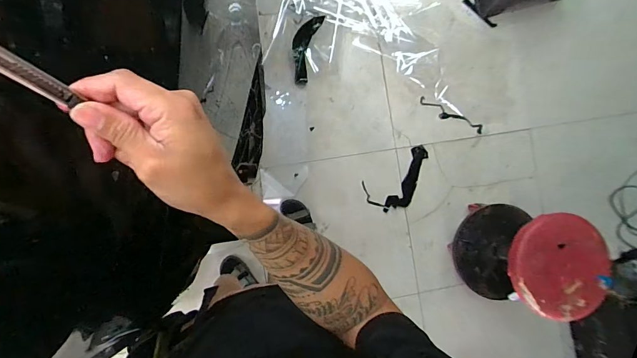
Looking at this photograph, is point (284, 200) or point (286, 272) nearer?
point (286, 272)

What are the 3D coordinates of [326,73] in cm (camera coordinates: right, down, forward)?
(3.2, -42.5, 143.1)

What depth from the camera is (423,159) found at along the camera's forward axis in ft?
4.966

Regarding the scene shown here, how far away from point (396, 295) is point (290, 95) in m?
0.942

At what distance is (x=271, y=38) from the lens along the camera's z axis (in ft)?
4.600

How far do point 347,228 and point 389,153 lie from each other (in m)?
0.358

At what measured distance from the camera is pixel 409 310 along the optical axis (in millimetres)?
1501

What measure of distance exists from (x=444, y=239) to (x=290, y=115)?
81.1cm

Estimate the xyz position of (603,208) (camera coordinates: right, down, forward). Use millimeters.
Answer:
(1299, 133, 1615)

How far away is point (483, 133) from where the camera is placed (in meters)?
1.564

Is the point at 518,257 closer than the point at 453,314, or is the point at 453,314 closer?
the point at 518,257

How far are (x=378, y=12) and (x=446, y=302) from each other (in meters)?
1.197

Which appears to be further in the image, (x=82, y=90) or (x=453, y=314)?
(x=453, y=314)

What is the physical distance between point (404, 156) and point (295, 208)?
1.690 ft

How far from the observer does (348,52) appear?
143.9 cm

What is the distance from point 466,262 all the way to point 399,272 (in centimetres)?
27.0

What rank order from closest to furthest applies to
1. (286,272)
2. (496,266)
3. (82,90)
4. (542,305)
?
(82,90), (286,272), (542,305), (496,266)

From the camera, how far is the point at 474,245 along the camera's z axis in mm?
1464

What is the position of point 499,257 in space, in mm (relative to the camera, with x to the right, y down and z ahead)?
(717, 312, 1401)

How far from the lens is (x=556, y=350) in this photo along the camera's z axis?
4.476 ft

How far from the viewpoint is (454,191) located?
5.082 feet

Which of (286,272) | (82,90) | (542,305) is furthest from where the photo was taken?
(542,305)

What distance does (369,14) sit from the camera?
1381 millimetres
